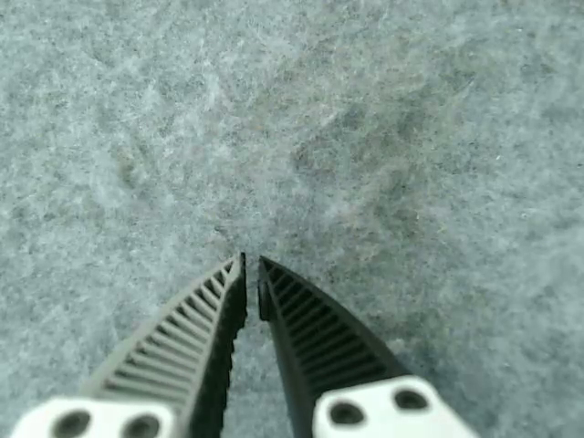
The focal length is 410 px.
Is point column 513, row 362 more distant from the camera than 59 mm? (yes/no)
Answer:
Yes.
Is point column 172, row 352 farther from the camera than point column 566, row 134, or is it the other way around?
Answer:
Point column 566, row 134.
What distance is point column 565, row 266 from the camera at (mm)?
Answer:
Roughly 144 mm.
How far is point column 7, row 42 from where the picture was taken (mm)?
Answer:
Roughly 162 mm.
Between point column 228, row 162 and point column 565, row 266, what's the distance (mm)?
Answer:
Roughly 124 mm.
